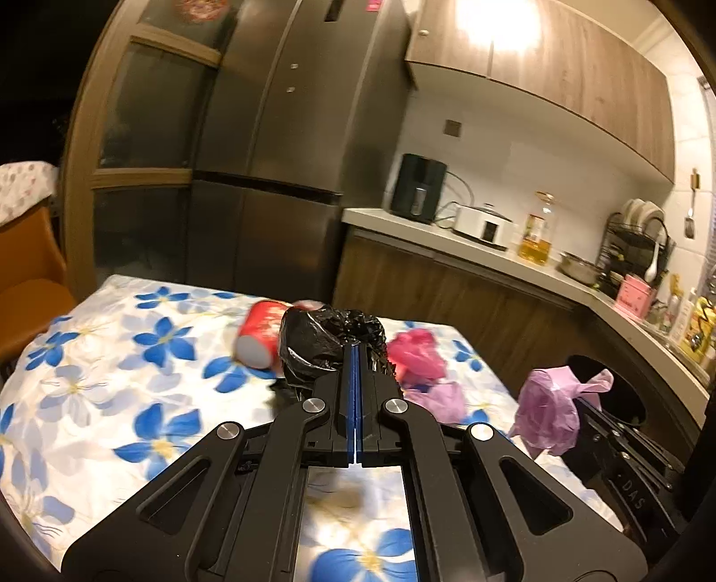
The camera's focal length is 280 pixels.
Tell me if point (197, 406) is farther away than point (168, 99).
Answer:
Nope
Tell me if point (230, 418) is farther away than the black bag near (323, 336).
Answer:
Yep
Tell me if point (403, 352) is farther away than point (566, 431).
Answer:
Yep
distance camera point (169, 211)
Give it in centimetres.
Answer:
Around 99.2 cm
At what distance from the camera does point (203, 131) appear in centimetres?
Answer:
Around 88.7 cm
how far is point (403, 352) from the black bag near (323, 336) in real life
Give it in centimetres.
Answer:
Around 21.8 cm
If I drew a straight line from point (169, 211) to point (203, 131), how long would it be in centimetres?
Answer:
Around 39.2 cm
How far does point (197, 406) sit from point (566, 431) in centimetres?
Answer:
Around 31.4 cm
